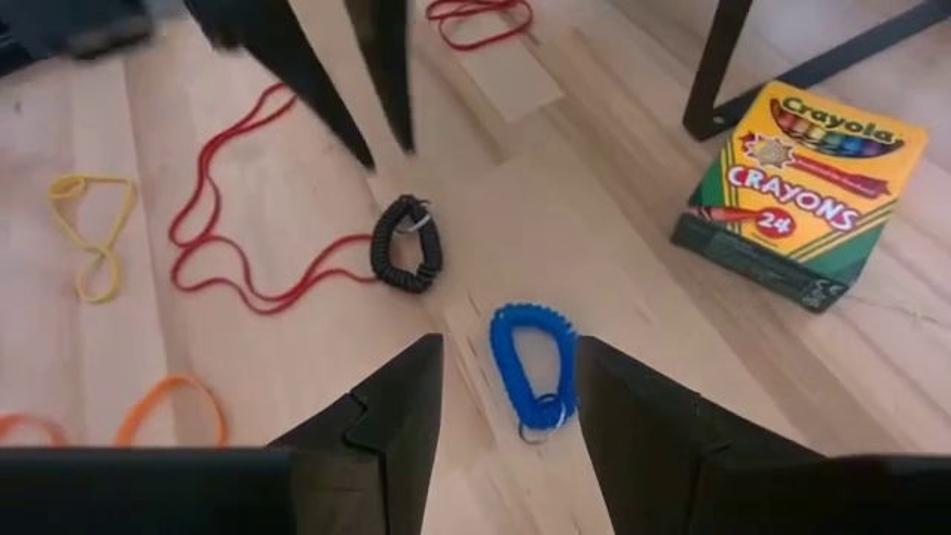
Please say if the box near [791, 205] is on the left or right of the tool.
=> right
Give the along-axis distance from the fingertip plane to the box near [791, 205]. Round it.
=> about 11 centimeters
